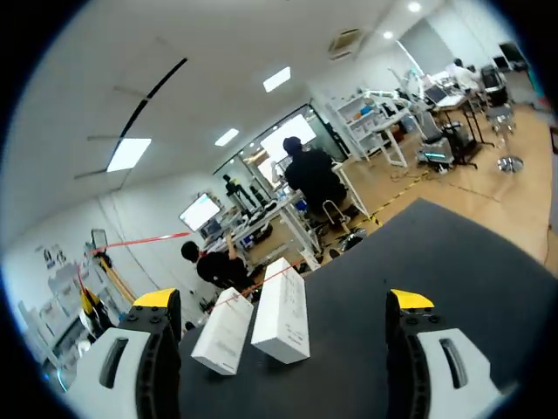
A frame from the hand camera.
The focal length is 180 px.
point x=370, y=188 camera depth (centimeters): 265.9
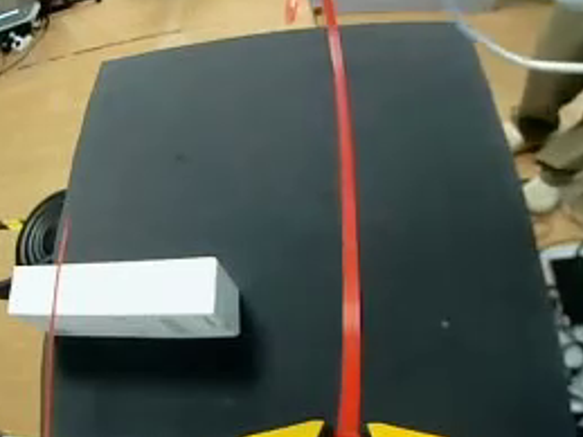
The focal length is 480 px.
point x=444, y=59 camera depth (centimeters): 74.2
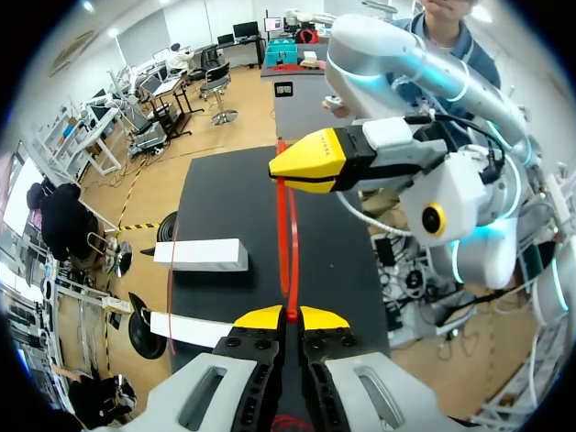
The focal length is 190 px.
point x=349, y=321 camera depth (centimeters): 47.6
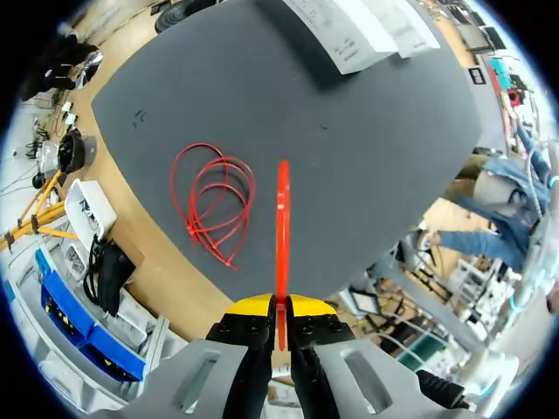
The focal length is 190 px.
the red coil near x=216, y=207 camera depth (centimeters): 28.6
